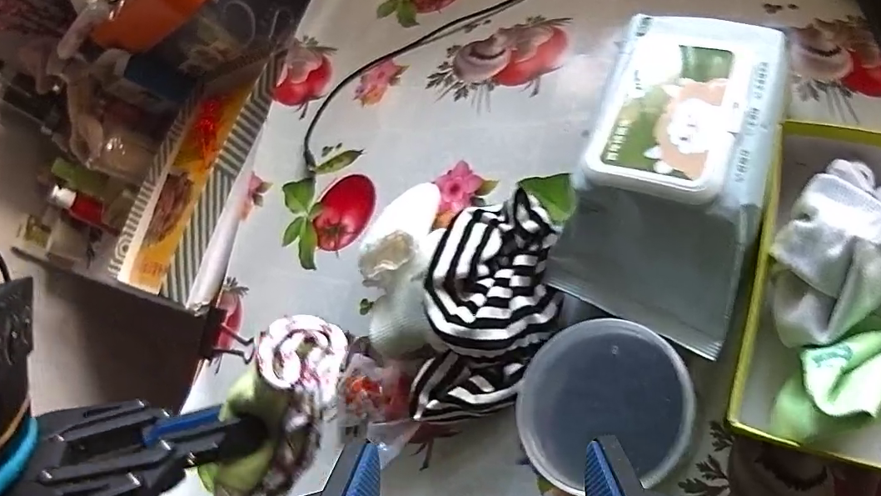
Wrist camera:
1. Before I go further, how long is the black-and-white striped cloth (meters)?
~0.114 m.
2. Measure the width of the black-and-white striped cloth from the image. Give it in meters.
~0.066 m.
